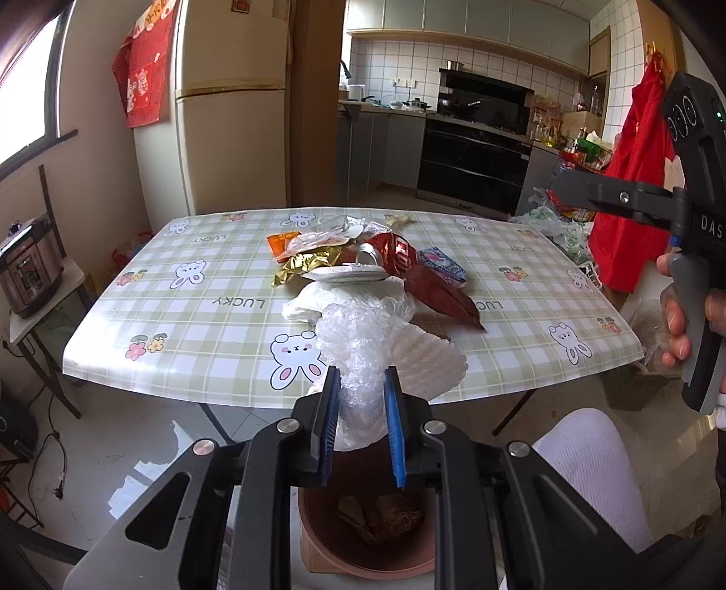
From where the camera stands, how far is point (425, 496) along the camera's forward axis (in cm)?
44.4

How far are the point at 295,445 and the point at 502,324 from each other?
44.0 cm

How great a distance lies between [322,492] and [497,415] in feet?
2.231

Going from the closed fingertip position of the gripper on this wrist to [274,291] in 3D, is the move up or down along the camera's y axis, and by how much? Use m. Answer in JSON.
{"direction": "up", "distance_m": 0.053}

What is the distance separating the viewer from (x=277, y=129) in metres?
0.916

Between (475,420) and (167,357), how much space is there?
0.873 m

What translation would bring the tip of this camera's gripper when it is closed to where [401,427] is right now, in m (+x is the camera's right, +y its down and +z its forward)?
(0.013, 0.004, -0.051)

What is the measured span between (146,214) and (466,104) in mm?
2618

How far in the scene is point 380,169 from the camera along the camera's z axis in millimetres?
2248

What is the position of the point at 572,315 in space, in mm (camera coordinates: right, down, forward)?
(443, 29, 462)

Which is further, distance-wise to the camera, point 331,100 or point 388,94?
point 388,94

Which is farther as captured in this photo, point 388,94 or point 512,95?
point 388,94

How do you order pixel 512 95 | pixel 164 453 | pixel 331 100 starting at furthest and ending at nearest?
pixel 512 95, pixel 331 100, pixel 164 453

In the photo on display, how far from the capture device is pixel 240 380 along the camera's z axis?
1.047 feet

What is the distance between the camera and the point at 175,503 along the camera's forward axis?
0.046m

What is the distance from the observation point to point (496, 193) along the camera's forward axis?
6.744ft

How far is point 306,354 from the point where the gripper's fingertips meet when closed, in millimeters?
244

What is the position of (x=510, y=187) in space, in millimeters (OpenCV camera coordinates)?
(1251, -956, 1967)

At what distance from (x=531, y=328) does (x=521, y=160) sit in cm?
206.9

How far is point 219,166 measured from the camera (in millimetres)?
755

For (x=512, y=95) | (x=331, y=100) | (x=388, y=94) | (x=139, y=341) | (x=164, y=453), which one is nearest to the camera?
(x=139, y=341)

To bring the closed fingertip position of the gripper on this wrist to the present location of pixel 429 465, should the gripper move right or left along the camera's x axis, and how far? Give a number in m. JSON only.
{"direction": "right", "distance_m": 0.019}

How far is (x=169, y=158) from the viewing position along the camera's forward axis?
667mm

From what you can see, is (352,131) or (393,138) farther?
(393,138)

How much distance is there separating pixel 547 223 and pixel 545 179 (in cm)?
77.7

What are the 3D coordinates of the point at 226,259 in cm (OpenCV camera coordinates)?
(-27.9, -8.7, 52.9)

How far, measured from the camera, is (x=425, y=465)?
2.64 inches
